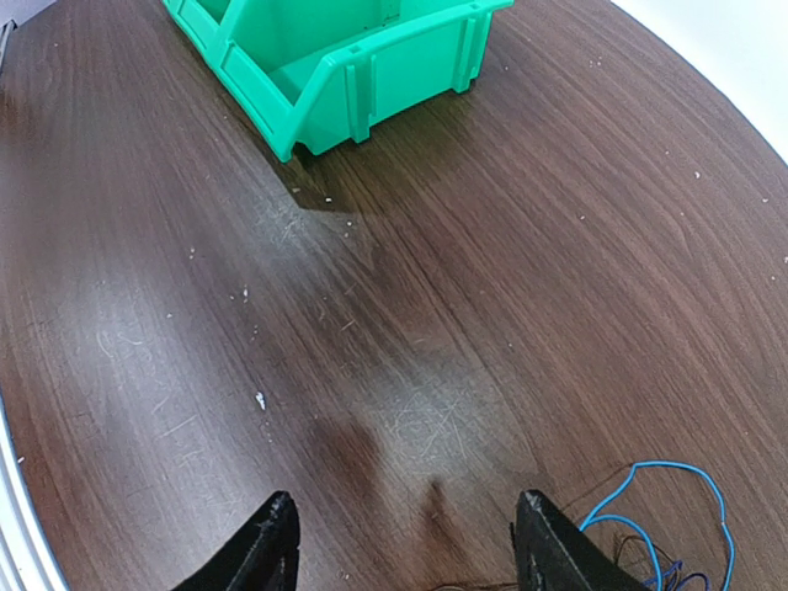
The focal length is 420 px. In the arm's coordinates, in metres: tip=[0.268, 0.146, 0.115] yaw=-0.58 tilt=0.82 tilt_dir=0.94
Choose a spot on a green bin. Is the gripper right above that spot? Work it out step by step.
Green bin: at (318, 70)
Where the gripper would land: (395, 490)
Offset right in the picture ≈ -0.041 m
Offset up in the picture ≈ 0.197 m
Picture right, in the arm's axes = (cos(yaw), sin(yaw)) = (cos(-0.58), sin(-0.58)) = (0.836, -0.548)
Picture up, in the arm's axes = (-sin(yaw), cos(yaw)) = (0.548, 0.836)
Move = offset right * picture right + offset up * picture up = -0.041 * (0.836, -0.548) + 0.197 * (0.548, 0.836) = (0.074, 0.187) m
New position = tip + move = (0.268, 0.146) + (0.074, 0.187) = (0.342, 0.333) m
Length of the move = sqrt(0.074^2 + 0.187^2) = 0.201 m
Lined up (within 0.02 m)? 0.201 >= 0.02, so no
